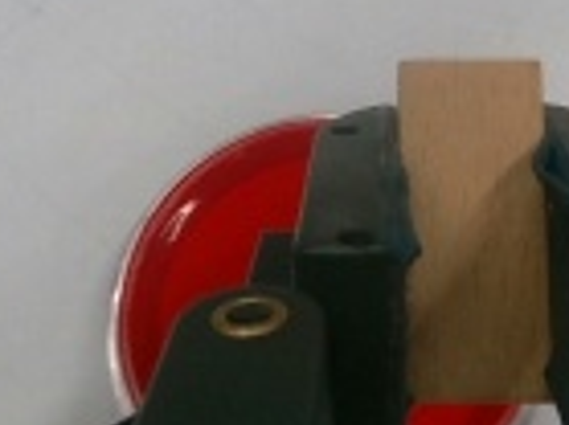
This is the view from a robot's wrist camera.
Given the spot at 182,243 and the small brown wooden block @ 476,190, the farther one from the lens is the spot at 182,243.
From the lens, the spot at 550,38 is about 19.1 cm away.
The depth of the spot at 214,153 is 17.1 cm.
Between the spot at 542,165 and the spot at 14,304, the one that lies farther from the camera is the spot at 14,304.
